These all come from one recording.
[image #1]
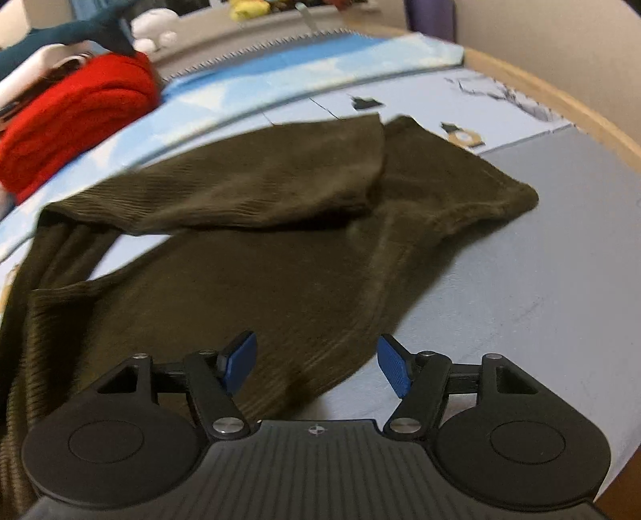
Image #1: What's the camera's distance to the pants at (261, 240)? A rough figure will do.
Around 22 centimetres
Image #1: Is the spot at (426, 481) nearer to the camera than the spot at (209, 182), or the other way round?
The spot at (426, 481)
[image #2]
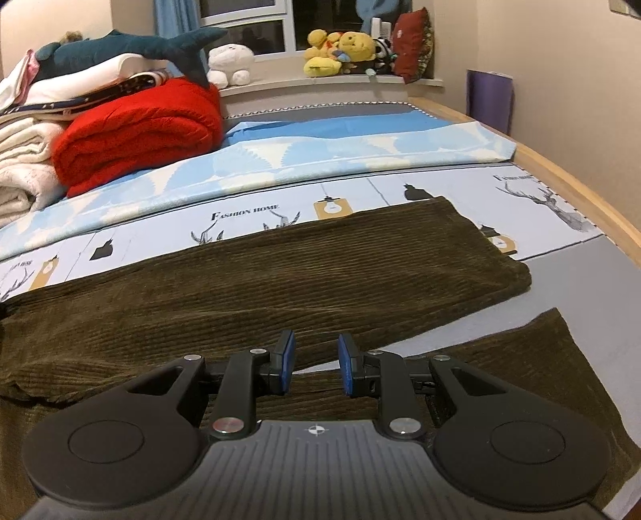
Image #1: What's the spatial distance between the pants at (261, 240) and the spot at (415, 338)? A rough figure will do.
Around 13 centimetres
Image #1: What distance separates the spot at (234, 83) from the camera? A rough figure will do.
Around 43 centimetres
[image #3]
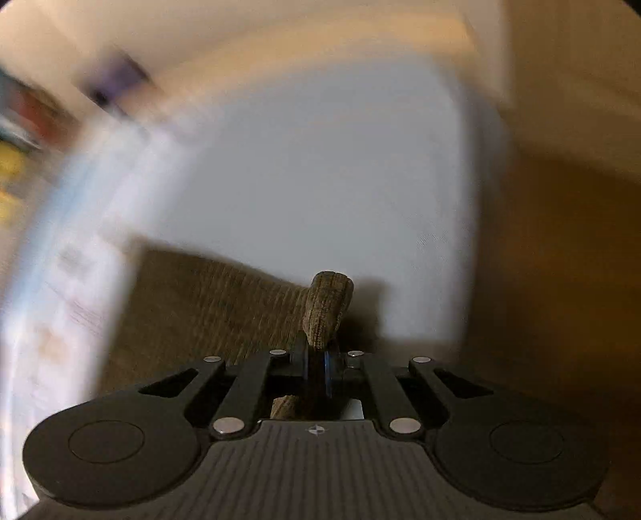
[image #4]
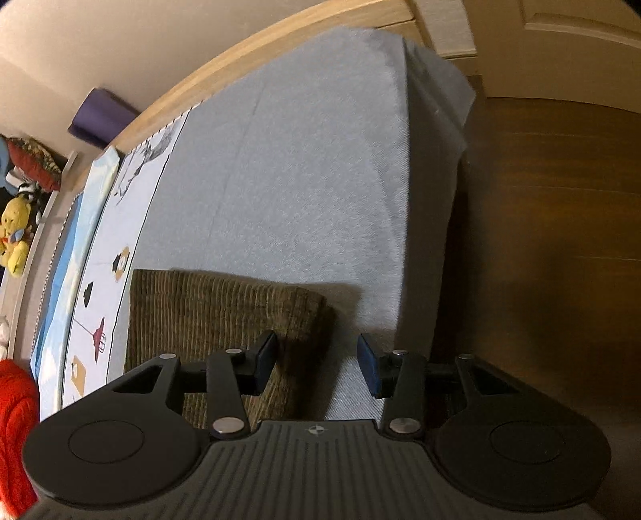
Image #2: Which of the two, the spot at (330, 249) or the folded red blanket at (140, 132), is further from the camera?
The folded red blanket at (140, 132)
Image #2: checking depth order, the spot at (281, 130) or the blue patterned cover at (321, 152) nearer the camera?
The blue patterned cover at (321, 152)
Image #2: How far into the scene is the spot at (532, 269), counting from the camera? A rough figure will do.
Around 33 centimetres
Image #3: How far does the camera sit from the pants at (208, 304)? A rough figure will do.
Around 22 centimetres
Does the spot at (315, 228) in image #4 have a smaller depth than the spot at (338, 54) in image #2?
Yes
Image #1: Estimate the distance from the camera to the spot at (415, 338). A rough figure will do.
Around 17 centimetres
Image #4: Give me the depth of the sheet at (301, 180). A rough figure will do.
Around 21 centimetres
